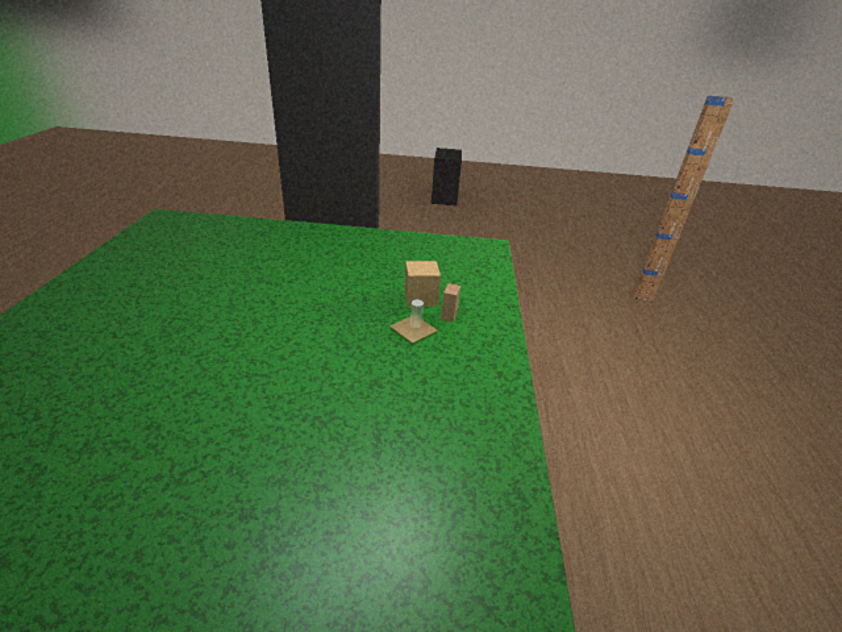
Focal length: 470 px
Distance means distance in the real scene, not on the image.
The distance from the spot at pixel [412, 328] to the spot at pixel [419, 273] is 13.6 cm.
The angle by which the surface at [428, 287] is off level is 90°.
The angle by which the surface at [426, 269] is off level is 1°.
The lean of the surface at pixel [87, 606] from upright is 90°.
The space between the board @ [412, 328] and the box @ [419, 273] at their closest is 4.7 cm.
